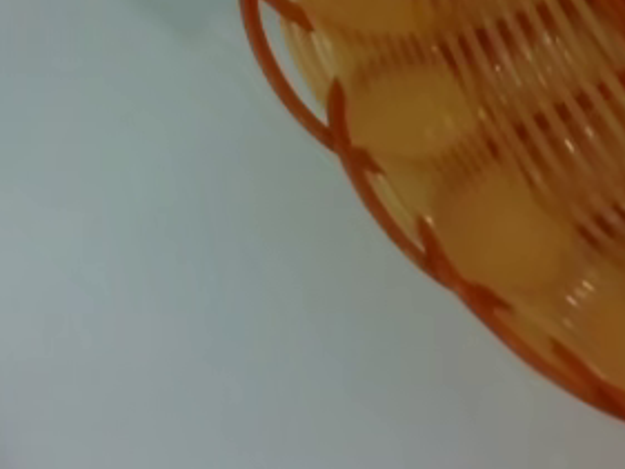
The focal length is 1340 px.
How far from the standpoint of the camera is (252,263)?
0.961 ft

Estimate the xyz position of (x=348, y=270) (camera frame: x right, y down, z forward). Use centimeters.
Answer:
(0.7, 0.8, 28.4)

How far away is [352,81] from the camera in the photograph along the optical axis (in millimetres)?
251

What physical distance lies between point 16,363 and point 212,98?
7.3cm

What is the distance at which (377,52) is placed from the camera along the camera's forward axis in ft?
0.846

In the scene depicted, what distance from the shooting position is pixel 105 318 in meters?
0.300

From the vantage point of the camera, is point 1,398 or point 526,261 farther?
point 1,398

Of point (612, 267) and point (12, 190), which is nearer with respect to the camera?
point (612, 267)

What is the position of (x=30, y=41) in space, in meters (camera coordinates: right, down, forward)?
(-0.070, -0.048, 0.337)

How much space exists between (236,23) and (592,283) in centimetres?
12.1

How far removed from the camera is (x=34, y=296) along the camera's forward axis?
1.013 ft

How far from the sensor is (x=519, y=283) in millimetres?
232

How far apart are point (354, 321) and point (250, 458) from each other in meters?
0.034

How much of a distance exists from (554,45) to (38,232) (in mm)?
129

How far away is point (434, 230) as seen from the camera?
23.4 cm

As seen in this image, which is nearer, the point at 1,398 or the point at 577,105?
the point at 577,105

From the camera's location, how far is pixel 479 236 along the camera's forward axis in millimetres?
237

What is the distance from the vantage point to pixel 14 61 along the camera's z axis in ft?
1.105

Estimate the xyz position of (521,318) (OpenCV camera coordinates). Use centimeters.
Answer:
(3.4, 1.4, 22.2)

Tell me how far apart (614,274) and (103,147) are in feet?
0.436

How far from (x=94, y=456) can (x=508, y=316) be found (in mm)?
108
